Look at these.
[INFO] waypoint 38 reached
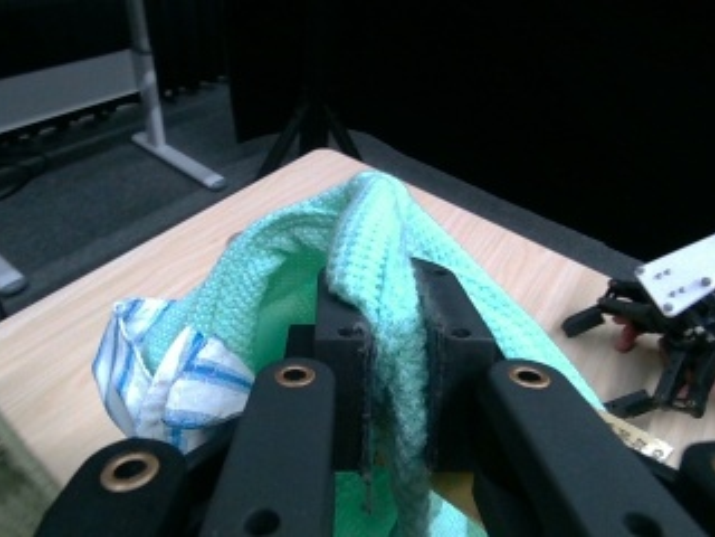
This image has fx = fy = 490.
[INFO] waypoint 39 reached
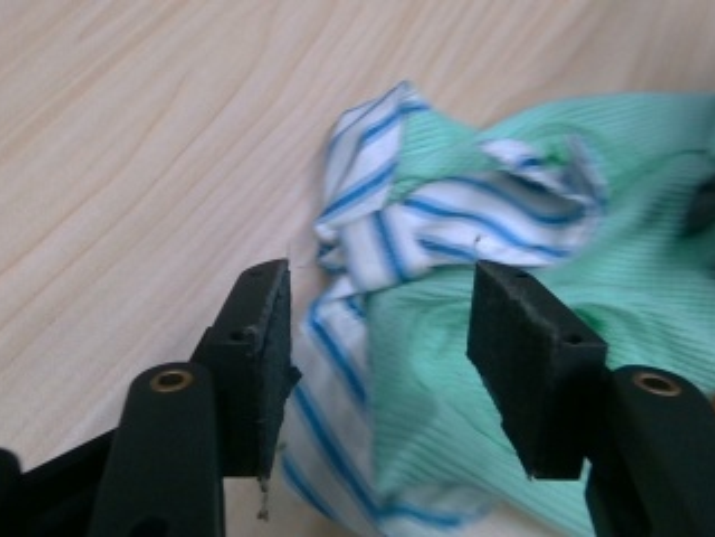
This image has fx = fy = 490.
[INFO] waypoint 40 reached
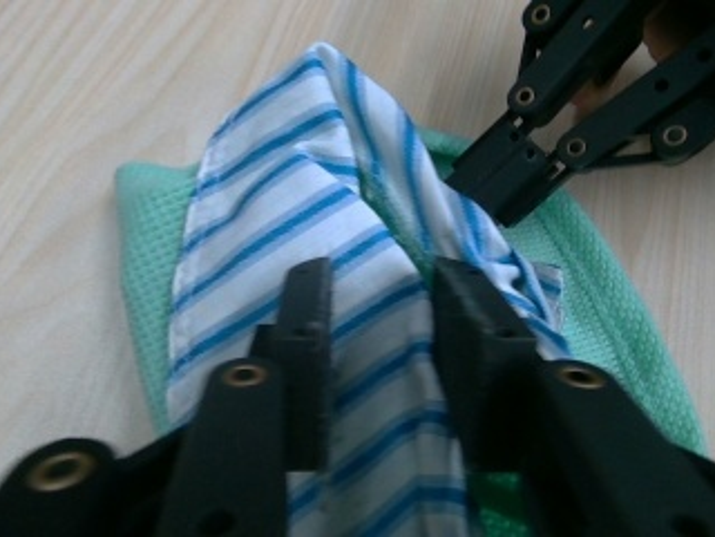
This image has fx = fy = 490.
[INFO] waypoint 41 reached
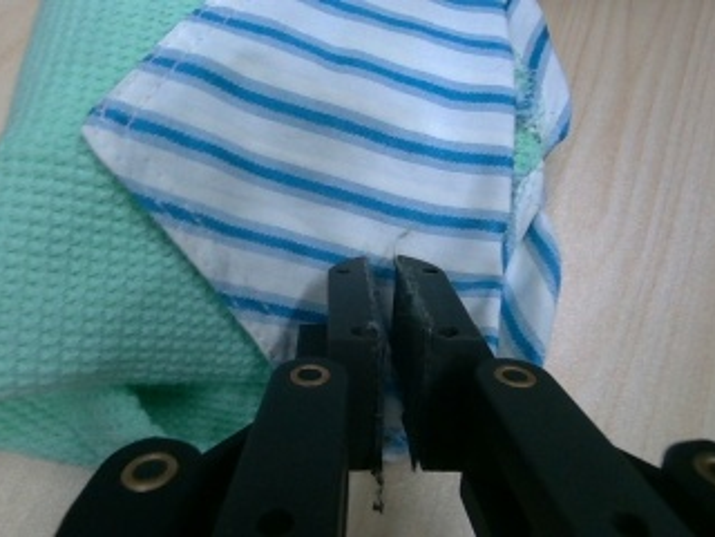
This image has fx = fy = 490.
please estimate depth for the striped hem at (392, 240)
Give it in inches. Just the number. 3.9
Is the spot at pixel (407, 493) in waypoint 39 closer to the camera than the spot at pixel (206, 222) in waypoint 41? no
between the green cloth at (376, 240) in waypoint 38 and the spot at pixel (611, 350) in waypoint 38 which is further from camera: spot at pixel (611, 350) in waypoint 38
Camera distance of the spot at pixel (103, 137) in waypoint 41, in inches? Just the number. 3.5
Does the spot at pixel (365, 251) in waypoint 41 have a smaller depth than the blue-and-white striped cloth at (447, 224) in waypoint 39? yes
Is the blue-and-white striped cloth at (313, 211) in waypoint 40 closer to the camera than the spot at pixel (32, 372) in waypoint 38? yes
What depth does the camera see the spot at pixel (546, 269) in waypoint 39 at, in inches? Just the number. 5.9
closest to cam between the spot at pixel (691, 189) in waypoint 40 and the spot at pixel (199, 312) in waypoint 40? spot at pixel (199, 312) in waypoint 40
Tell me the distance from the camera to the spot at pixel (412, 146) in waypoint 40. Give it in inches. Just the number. 4.1
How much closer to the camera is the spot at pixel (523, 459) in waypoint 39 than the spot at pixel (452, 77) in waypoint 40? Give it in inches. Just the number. 4.9
